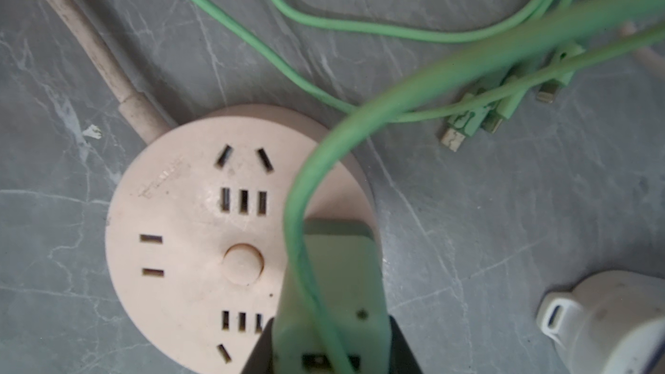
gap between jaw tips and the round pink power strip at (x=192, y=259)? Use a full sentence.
From the end effector fingertips to the round pink power strip at (x=192, y=259) it is 6cm.
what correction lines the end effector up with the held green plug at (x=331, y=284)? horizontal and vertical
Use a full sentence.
To face the held green plug at (x=331, y=284) head-on, the hand should translate 0cm left and 3cm up.
